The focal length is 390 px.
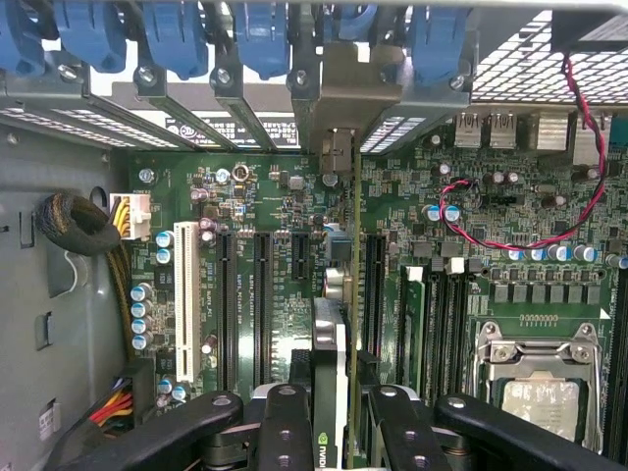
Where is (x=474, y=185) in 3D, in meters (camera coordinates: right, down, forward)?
(0.088, -0.029, 0.209)

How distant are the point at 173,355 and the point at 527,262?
0.206m

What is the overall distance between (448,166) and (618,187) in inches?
3.85

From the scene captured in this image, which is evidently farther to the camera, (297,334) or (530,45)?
(297,334)

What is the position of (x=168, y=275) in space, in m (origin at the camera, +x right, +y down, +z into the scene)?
(-0.080, 0.019, 0.212)

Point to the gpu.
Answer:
[331,354]

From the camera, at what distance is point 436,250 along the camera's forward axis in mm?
213

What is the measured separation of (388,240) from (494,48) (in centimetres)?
11.7

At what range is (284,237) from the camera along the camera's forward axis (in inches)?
8.40

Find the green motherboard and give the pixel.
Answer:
[471, 246]

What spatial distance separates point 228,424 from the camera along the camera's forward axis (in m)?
0.094

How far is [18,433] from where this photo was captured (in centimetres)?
14.5

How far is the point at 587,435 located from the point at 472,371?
3.00 inches

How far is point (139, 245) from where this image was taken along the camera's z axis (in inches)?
8.37

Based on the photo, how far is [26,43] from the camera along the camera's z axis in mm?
91

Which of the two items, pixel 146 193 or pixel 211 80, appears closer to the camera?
pixel 211 80

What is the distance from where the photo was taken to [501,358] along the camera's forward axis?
0.215 m

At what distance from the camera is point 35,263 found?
0.152 meters

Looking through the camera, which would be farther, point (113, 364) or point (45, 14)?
point (113, 364)
